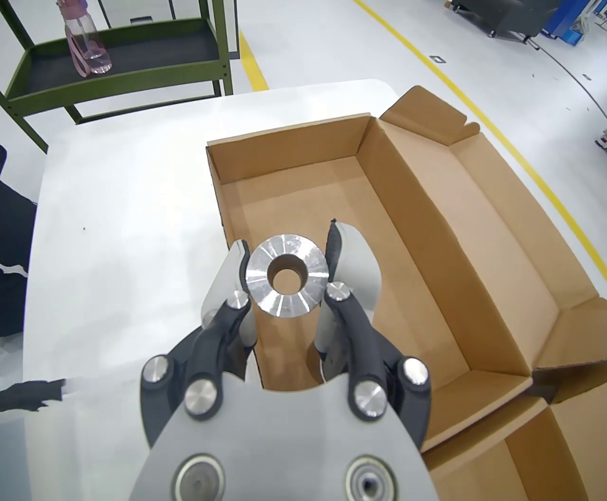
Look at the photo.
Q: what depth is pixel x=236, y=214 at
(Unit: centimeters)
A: It's about 28.5 centimeters away.
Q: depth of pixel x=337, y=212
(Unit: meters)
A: Approximately 0.295 meters.
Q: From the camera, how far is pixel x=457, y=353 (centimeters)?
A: The depth is 22.8 centimeters.
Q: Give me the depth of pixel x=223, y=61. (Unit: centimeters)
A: Its depth is about 67.4 centimeters.
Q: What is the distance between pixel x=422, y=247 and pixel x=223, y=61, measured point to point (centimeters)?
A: 78.4 centimeters or so.
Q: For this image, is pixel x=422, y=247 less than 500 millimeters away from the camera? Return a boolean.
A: true
